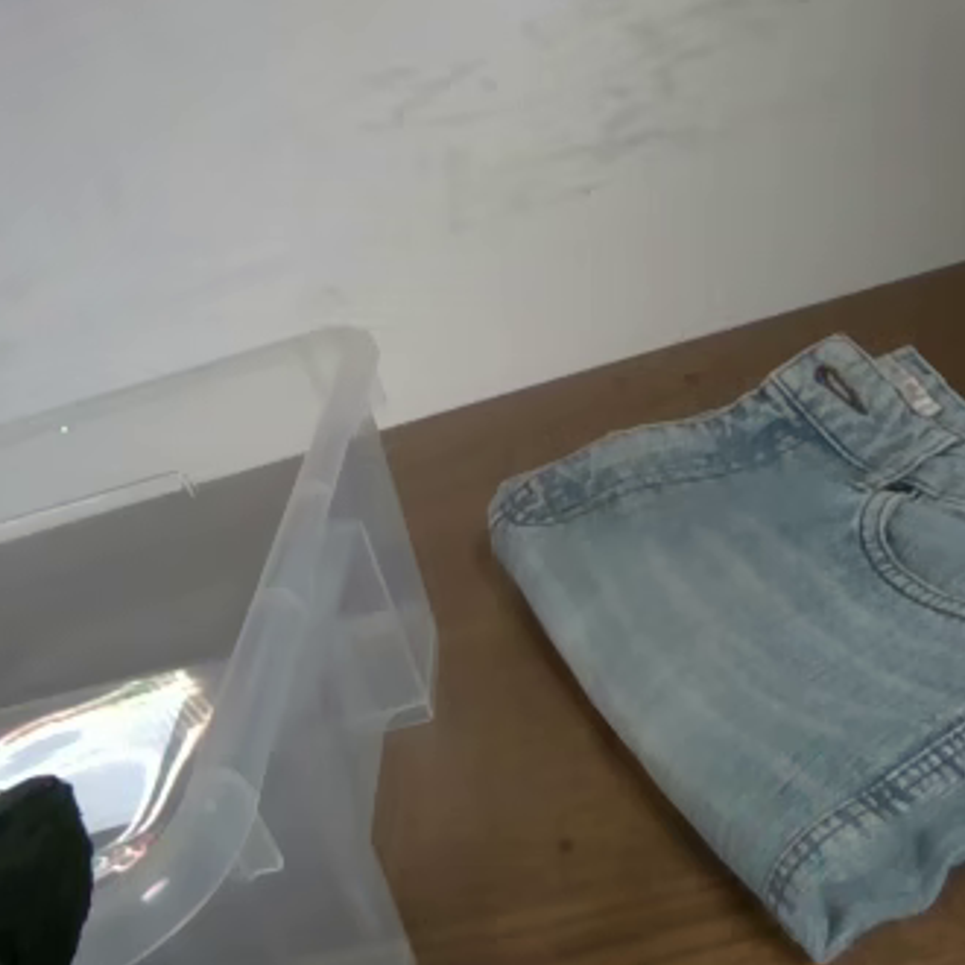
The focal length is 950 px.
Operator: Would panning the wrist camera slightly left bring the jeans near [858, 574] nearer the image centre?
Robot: no
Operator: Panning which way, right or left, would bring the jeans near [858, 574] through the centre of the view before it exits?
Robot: right
